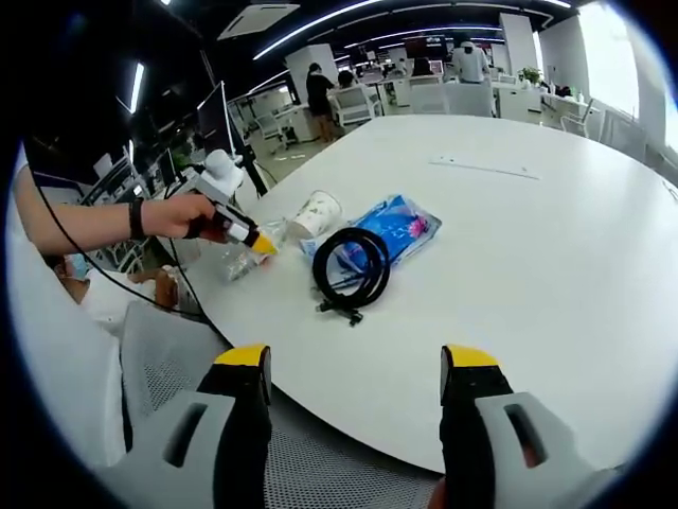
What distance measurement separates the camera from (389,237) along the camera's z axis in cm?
33.1

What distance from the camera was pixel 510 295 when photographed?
22.9 cm

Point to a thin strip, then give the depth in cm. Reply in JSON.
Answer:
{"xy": [471, 167], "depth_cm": 47.2}

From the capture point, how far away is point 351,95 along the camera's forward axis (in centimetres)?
241.1

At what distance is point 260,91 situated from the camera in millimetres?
4239

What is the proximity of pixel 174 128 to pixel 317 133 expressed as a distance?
3599 mm

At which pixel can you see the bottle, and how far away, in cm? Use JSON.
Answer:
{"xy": [242, 261], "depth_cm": 40.6}

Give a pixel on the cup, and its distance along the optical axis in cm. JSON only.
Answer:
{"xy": [318, 215], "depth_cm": 39.0}

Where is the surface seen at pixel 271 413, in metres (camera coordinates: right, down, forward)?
(-0.093, 0.198, 0.203)

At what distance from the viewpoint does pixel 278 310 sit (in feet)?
1.046

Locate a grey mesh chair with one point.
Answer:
(180,361)

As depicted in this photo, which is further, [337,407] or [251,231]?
[251,231]

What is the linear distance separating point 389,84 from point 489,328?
613.7cm

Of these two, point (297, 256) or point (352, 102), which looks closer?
point (297, 256)

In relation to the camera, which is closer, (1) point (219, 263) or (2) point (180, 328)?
(2) point (180, 328)

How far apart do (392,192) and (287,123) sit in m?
4.517

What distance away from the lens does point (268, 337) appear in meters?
0.286

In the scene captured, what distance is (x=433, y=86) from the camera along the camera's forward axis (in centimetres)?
90.3

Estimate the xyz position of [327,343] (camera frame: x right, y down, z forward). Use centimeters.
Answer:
(-2.7, 11.8, 26.1)

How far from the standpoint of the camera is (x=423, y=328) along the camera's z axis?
0.790 feet

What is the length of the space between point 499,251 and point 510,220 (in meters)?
0.087
